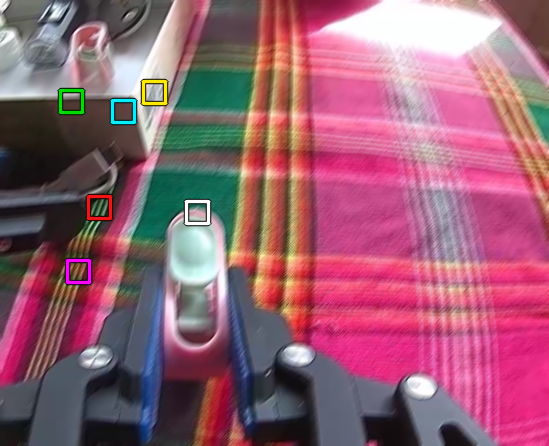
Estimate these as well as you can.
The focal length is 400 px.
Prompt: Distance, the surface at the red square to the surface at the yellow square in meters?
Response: 0.057 metres.

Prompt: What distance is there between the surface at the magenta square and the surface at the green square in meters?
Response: 0.067 metres.

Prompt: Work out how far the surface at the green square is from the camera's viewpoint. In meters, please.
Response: 0.138 metres.

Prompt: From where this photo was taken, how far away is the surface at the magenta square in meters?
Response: 0.134 metres.

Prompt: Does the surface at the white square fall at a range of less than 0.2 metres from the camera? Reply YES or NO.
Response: YES.

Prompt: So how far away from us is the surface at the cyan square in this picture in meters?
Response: 0.143 metres.

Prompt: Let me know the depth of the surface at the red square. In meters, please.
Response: 0.150 metres.

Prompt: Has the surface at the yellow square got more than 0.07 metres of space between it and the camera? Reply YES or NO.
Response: YES.

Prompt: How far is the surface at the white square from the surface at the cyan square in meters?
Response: 0.058 metres.

